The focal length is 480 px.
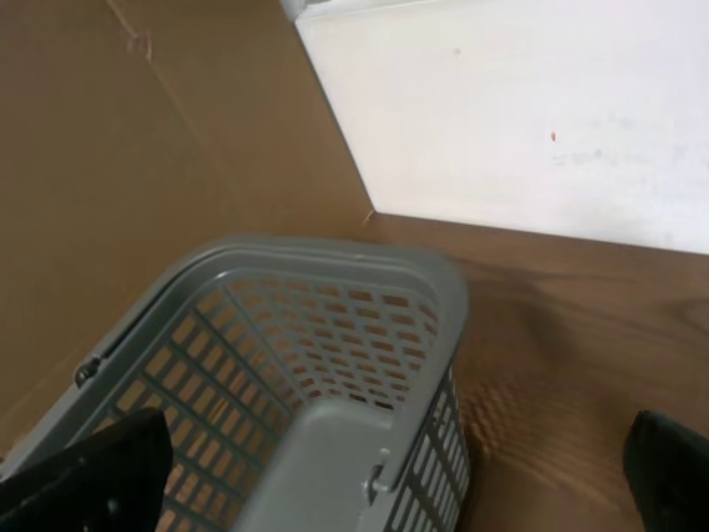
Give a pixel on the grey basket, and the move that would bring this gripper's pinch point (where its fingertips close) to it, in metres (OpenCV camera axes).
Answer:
(213, 319), offset (-0.147, 0.020, 0.398)

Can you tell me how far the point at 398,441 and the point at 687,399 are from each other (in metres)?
0.386

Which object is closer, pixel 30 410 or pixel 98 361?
pixel 98 361

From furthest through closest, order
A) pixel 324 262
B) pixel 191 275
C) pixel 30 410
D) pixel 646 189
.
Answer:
1. pixel 646 189
2. pixel 30 410
3. pixel 191 275
4. pixel 324 262

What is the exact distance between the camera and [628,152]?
0.544m

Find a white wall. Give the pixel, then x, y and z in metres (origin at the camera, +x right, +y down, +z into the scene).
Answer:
[597,102], at (0.277, -0.186, 0.524)

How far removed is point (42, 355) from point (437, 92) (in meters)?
0.548

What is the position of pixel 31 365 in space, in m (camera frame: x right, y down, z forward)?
(-0.318, 0.099, 0.498)

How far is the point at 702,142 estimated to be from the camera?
1.603ft

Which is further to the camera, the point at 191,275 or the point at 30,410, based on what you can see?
the point at 30,410

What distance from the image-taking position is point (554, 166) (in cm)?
61.4

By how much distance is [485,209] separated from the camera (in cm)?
74.0

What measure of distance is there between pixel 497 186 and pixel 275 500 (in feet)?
1.659

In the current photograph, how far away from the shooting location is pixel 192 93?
0.579 metres

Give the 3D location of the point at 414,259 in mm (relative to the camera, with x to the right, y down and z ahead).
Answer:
(45, -5, 353)

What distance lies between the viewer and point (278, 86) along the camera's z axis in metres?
0.672

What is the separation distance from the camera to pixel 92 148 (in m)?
0.505

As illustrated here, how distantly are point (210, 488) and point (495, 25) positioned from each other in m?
0.592

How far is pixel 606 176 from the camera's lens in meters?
0.583
